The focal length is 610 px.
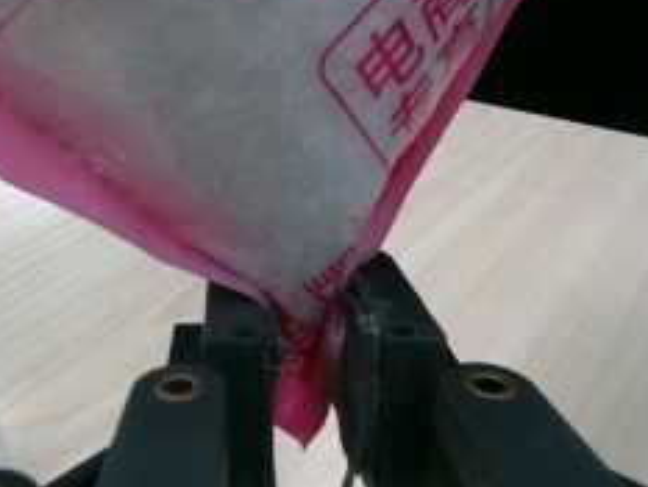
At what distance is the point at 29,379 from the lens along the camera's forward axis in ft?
0.669

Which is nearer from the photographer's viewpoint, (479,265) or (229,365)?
(229,365)

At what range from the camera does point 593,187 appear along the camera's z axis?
1.012 ft

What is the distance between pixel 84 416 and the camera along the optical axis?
0.629ft

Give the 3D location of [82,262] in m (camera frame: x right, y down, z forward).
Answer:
(-0.109, 0.009, 0.260)

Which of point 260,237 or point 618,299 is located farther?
point 618,299

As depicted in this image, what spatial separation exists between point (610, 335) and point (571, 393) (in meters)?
0.035

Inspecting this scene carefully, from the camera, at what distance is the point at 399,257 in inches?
10.34

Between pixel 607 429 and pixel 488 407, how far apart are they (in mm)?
145

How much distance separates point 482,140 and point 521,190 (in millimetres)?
56

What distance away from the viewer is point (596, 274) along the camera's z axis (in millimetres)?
254

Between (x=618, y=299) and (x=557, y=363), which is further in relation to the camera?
(x=618, y=299)

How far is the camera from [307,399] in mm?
98

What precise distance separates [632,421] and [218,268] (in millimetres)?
165

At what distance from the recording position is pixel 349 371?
3.46 inches

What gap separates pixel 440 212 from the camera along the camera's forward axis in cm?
29.2

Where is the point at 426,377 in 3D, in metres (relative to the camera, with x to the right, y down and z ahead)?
(0.013, 0.017, 0.079)
